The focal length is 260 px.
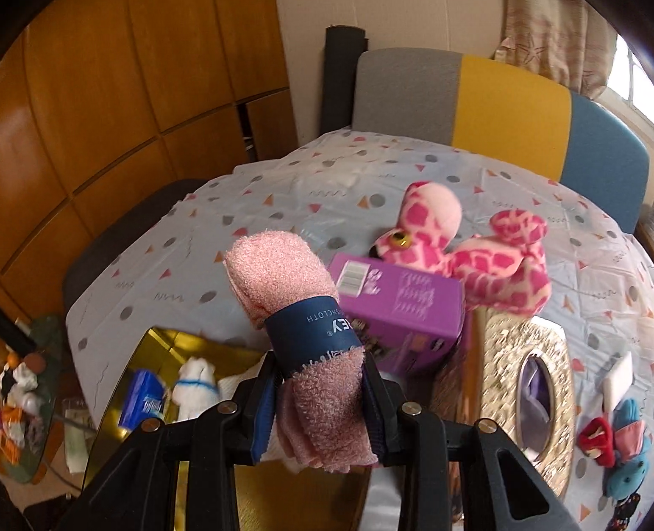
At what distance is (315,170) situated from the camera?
1.876 feet

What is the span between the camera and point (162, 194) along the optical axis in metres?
0.686

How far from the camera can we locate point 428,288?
202mm

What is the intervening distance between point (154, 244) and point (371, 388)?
1.882 feet

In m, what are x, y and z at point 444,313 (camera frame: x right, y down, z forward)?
(0.091, 0.036, 0.184)

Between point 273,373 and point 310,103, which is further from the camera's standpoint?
point 310,103

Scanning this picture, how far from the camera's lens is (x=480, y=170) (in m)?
0.511

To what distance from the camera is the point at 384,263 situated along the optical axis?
0.224 metres

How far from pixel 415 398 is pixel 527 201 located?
525 millimetres

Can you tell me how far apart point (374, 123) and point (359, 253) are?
0.691 m

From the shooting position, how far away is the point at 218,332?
0.306 m

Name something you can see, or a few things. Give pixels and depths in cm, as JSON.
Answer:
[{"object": "ornate silver tissue box", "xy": [527, 374], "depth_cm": 13.5}, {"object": "chair", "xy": [494, 103], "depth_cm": 55.8}, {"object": "rolled pink washcloth", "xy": [281, 273], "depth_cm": 11.8}, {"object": "pink spotted plush", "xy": [471, 255], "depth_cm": 25.8}, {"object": "purple box", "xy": [404, 307], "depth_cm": 19.1}]

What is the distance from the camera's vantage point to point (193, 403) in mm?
196

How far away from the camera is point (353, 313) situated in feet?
0.639

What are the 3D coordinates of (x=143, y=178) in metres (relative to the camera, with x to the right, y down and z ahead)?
(-0.654, -0.331, 0.730)

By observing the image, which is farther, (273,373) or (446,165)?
(446,165)

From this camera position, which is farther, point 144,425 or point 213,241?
point 213,241
